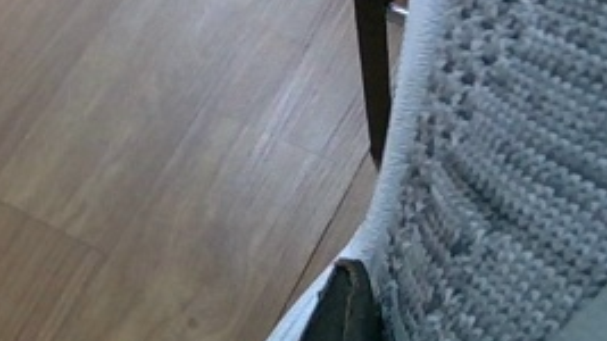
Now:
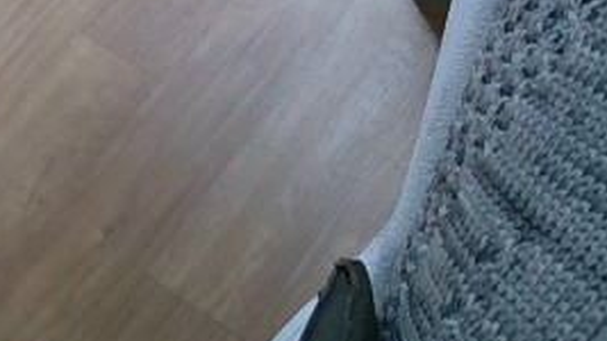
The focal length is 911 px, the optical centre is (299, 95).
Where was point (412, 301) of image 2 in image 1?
on the gripper
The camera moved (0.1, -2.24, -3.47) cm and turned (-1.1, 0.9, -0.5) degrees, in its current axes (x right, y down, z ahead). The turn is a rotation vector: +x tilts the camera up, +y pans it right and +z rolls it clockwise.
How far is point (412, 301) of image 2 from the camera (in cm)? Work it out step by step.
Match in image 1: it moves with the camera, so can't triangulate
Depth by eye: about 8.4 cm
